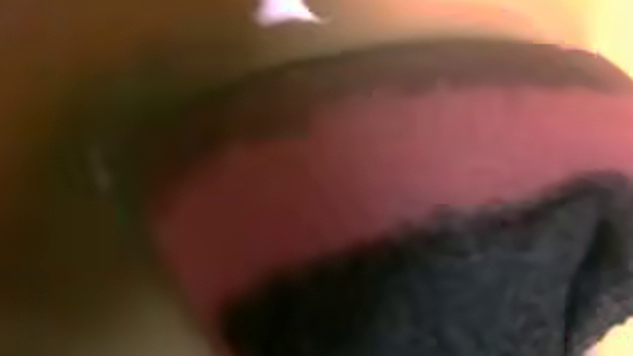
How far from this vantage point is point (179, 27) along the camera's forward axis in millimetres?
74

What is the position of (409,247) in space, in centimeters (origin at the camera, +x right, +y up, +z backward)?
(1.0, -0.8, -7.2)

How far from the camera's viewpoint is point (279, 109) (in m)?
0.074

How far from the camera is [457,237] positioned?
72 mm

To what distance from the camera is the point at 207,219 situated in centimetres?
7.6

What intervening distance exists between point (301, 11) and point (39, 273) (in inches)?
1.61

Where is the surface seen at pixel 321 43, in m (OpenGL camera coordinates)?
(0.001, 0.015, -0.076)

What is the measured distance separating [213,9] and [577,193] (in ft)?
0.154

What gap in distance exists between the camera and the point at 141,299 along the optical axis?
0.080 m

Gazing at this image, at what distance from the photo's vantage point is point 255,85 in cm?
7.5

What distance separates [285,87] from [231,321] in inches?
1.09

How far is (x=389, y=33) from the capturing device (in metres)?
0.077

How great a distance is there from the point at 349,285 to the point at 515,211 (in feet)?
0.069

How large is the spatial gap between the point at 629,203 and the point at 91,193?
0.212 ft

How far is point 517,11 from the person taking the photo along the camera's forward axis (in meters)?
0.078

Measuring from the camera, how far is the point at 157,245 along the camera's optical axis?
0.078 meters

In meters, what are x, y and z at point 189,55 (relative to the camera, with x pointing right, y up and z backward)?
(-0.013, 0.013, -0.074)

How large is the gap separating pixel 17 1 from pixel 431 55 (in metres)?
0.042
